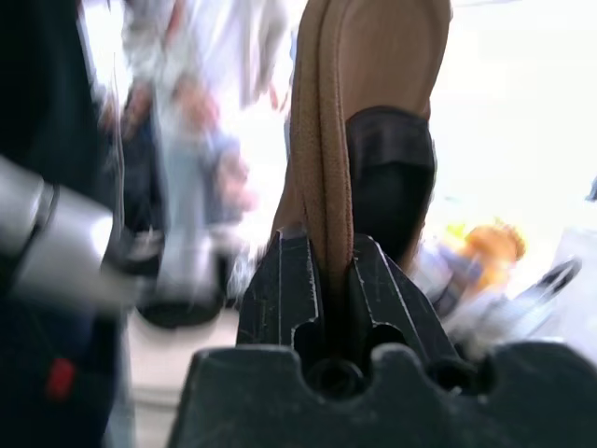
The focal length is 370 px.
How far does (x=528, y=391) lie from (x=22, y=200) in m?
0.271

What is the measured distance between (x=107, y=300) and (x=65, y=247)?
0.163 feet

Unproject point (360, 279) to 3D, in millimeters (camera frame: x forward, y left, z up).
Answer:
(69, -13, -11)

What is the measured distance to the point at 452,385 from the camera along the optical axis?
5.8 centimetres

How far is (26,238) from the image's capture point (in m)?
0.228

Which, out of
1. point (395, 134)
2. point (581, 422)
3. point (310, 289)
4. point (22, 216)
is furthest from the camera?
point (22, 216)

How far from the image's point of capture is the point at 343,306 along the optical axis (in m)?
0.076

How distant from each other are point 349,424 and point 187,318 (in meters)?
0.245

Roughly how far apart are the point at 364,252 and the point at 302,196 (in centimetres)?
1.8

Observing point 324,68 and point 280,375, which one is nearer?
point 280,375

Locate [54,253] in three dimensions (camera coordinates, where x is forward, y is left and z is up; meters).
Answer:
(0.240, 0.157, -0.020)

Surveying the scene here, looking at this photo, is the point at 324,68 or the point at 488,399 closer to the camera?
the point at 488,399

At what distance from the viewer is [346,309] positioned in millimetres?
75

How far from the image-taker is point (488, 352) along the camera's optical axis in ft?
0.177

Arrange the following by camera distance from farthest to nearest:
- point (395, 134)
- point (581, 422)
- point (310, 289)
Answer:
point (395, 134) > point (310, 289) > point (581, 422)

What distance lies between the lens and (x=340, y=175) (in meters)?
0.076

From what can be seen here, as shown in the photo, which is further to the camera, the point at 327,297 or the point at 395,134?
the point at 395,134

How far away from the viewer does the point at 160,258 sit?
0.878ft

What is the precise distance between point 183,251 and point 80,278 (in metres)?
0.071

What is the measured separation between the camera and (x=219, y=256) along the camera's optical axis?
28.9 cm

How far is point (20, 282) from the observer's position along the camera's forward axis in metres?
0.234

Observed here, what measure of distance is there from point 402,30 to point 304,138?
0.292ft

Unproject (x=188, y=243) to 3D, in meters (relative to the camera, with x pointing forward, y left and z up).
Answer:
(0.284, 0.080, -0.015)
